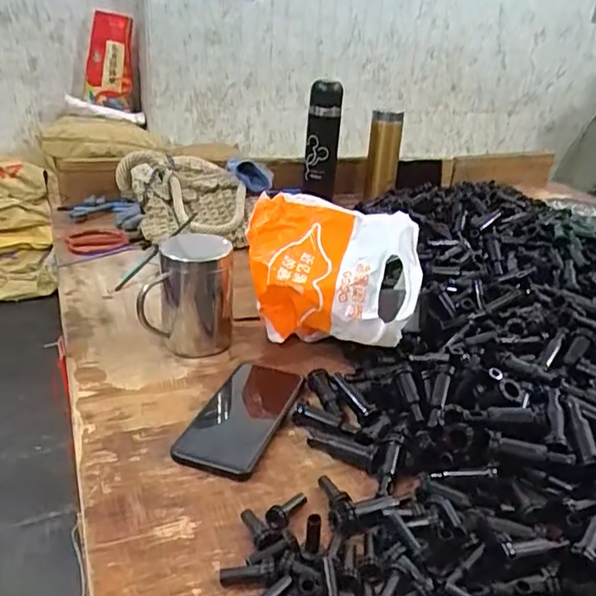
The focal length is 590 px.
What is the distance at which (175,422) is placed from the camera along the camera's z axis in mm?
551

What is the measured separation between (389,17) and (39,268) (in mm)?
1825

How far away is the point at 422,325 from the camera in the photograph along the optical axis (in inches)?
27.08

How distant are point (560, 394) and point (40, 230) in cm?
193.1

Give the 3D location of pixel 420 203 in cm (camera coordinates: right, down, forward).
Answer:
(21.8, -16.9, 105.4)

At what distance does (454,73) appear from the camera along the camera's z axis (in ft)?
8.865

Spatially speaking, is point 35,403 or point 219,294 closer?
point 219,294

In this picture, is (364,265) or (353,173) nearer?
(364,265)

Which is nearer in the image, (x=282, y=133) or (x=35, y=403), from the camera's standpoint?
(x=35, y=403)

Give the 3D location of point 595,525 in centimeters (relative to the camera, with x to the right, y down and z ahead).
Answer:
(21.6, 16.5, 43.0)

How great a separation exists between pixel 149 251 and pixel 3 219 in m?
1.366

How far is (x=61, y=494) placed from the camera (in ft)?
4.560

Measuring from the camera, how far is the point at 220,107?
2460 millimetres

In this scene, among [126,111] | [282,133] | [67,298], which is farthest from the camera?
[282,133]

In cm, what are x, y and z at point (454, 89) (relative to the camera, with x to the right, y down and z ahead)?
(72.6, -96.6, 274.5)

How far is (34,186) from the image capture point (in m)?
2.020

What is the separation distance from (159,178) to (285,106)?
6.250 ft

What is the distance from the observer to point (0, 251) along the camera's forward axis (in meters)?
2.040

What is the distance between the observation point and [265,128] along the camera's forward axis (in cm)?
261.8

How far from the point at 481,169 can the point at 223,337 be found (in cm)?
86.5

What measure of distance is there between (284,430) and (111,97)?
2.161 m

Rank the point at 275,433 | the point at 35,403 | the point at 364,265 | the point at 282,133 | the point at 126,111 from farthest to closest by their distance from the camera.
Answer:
1. the point at 282,133
2. the point at 126,111
3. the point at 35,403
4. the point at 364,265
5. the point at 275,433

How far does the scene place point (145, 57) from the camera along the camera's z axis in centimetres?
245.5
